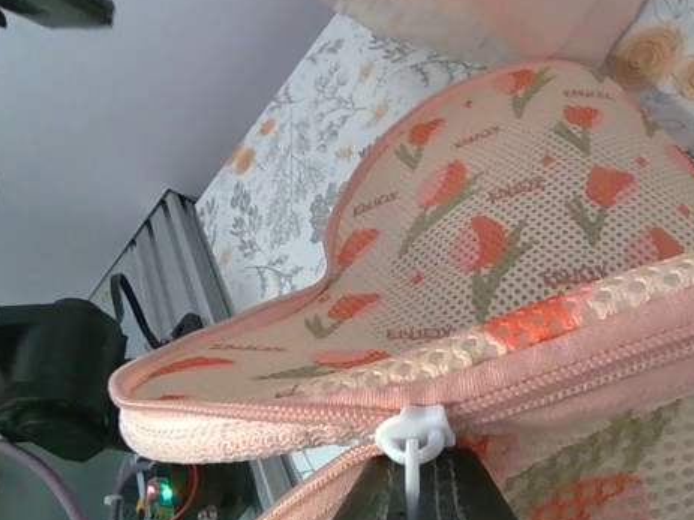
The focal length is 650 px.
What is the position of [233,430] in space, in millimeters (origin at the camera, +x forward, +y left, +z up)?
(102, 17, -27)

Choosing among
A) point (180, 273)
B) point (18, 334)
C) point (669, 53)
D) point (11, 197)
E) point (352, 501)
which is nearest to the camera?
point (352, 501)

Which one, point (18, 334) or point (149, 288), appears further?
point (149, 288)

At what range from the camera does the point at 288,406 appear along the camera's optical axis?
98 mm

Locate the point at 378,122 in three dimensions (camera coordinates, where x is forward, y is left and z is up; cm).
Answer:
(49.4, -2.5, 10.6)

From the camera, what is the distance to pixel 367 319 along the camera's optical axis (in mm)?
255

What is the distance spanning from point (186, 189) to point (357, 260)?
0.508m

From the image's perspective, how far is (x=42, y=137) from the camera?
0.655 metres

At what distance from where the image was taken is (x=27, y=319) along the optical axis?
1.363ft

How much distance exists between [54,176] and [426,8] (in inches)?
18.68

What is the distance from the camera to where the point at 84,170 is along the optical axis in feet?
2.257

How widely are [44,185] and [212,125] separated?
0.177 m

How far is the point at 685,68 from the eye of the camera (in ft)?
1.019

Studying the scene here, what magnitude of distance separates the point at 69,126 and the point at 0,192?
0.317 ft

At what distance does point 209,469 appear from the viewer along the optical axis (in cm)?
44.1

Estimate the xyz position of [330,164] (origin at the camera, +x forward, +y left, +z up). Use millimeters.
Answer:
(521, 12, 77)

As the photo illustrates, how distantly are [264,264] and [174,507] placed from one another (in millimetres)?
191

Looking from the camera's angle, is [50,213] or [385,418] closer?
[385,418]

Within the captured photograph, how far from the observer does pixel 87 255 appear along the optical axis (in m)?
0.742

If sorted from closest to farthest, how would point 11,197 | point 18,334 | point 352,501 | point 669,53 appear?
point 352,501 → point 669,53 → point 18,334 → point 11,197

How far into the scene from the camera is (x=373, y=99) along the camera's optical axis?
51.1 cm

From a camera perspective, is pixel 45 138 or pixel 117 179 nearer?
pixel 45 138

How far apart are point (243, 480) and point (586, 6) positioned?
34.9 centimetres
